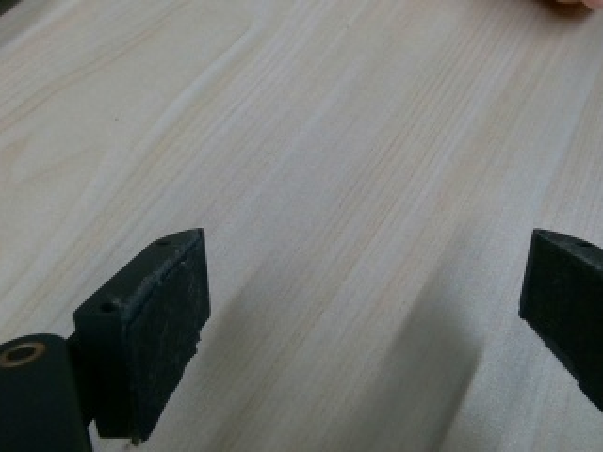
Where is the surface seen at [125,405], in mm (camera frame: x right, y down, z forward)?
(-27, 28, 65)

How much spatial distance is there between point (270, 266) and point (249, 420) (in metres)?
0.041

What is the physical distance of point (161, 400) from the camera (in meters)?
0.073

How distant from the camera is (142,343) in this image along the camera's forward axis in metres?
0.066

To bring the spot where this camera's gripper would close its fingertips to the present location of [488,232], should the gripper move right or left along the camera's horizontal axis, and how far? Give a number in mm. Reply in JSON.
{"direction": "right", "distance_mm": 42}

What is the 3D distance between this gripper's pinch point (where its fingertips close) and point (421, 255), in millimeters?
21

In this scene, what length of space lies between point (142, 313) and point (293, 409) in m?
0.057

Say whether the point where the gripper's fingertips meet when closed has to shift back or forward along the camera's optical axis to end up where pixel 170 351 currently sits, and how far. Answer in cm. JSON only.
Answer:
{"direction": "back", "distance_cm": 3.6}

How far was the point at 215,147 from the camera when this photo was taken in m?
0.137

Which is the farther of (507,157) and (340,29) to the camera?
(340,29)

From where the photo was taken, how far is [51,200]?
12.9cm

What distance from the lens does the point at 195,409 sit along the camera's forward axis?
0.106 meters

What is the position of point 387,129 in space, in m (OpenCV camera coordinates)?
(0.030, -0.034, 0.140)

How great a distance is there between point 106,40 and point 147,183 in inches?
2.53

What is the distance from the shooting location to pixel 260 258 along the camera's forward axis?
0.400 feet

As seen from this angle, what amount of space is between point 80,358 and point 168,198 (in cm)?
7.1

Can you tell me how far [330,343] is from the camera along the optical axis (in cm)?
11.2

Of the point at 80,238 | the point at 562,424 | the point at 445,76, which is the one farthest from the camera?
the point at 445,76

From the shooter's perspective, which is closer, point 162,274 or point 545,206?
point 162,274

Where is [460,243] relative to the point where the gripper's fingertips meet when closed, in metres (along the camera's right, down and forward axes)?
(0.032, -0.002, 0.011)

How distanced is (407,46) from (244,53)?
0.063 meters

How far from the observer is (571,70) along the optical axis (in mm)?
152

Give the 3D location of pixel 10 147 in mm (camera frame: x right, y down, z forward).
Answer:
(-93, -25, 136)

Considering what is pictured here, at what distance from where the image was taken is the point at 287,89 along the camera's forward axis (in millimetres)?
147

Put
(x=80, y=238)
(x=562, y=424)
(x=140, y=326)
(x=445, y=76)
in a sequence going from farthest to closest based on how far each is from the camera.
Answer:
(x=445, y=76) → (x=80, y=238) → (x=562, y=424) → (x=140, y=326)

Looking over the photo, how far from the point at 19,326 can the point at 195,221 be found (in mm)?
53

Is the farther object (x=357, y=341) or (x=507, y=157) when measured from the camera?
(x=507, y=157)
